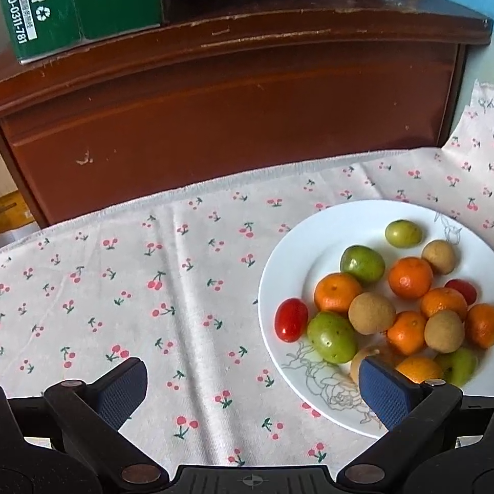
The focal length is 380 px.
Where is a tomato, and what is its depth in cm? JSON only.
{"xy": [292, 315], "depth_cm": 24.2}
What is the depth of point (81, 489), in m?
0.053
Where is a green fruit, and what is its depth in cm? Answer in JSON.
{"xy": [331, 333], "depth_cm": 22.9}
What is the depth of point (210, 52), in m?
0.244
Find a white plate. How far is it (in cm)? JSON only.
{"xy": [308, 252], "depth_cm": 29.5}
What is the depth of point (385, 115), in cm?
34.8
